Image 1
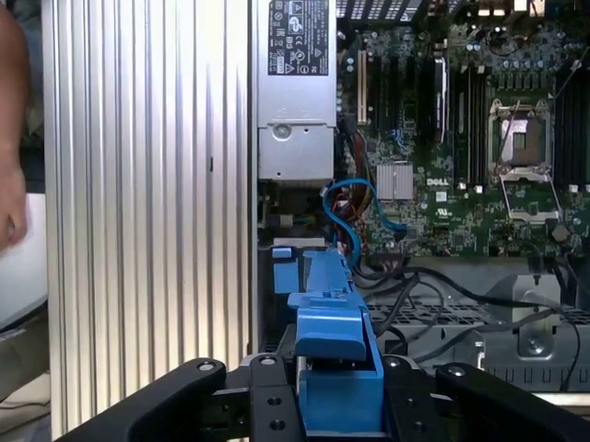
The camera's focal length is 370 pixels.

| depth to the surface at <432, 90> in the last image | 15 inches |
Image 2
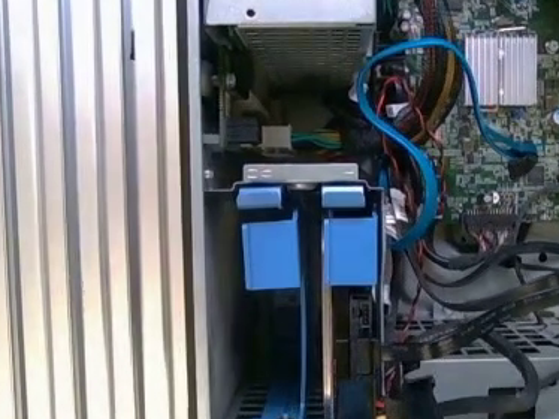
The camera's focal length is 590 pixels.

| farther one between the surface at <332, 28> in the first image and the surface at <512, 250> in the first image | the surface at <512, 250> in the first image |
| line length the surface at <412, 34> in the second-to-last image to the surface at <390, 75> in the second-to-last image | 2 inches |
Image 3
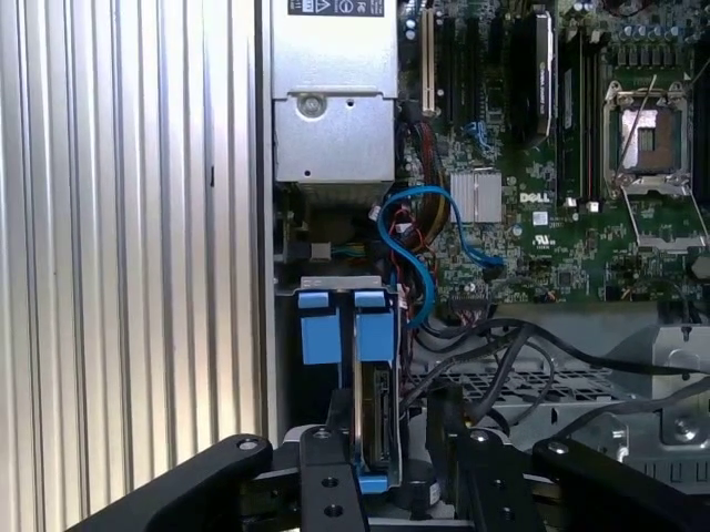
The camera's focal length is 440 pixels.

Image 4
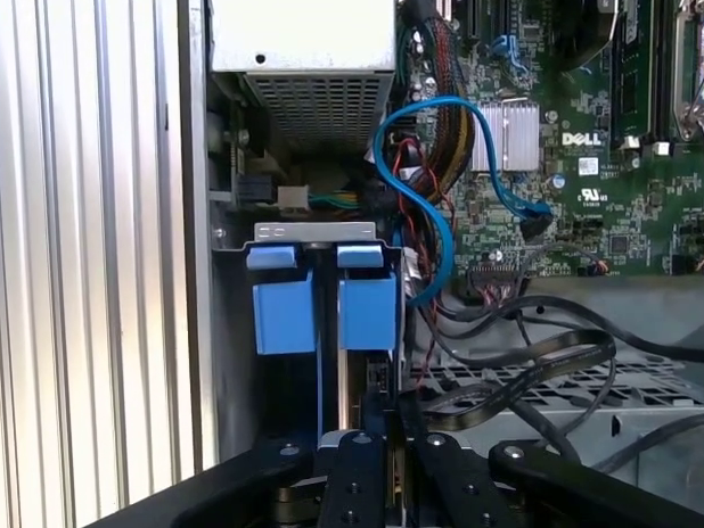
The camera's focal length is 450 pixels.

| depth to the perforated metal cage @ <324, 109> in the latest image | 8 inches |
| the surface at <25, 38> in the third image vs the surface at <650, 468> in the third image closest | the surface at <650, 468> in the third image |
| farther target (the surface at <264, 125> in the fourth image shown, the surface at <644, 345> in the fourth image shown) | the surface at <644, 345> in the fourth image shown |
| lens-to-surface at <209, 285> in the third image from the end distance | 9 inches |
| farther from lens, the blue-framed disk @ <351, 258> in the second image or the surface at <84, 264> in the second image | the surface at <84, 264> in the second image |
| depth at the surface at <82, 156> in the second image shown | 15 inches |
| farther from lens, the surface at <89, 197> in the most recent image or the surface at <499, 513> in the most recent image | the surface at <89, 197> in the most recent image |
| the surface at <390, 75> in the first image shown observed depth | 18 inches |
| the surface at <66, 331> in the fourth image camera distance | 12 inches |
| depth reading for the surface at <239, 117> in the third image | 15 inches |
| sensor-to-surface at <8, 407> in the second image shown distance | 15 inches |
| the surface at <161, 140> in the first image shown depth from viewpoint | 18 inches |
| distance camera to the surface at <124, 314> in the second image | 15 inches |
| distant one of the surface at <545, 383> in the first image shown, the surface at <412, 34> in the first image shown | the surface at <412, 34> in the first image shown |
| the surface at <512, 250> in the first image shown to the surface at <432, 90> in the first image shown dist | 9 inches |
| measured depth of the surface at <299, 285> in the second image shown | 9 inches |
